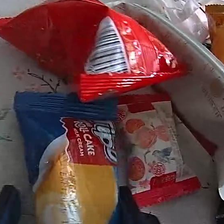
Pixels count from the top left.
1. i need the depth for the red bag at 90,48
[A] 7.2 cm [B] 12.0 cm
B
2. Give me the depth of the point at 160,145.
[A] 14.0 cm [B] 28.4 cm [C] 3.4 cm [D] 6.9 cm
A
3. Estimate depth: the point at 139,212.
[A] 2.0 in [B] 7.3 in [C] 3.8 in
C
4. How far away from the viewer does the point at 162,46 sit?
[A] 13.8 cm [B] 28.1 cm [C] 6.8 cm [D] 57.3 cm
A
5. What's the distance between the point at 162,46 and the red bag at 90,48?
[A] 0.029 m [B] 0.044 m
B
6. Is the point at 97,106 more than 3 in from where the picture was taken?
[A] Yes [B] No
A
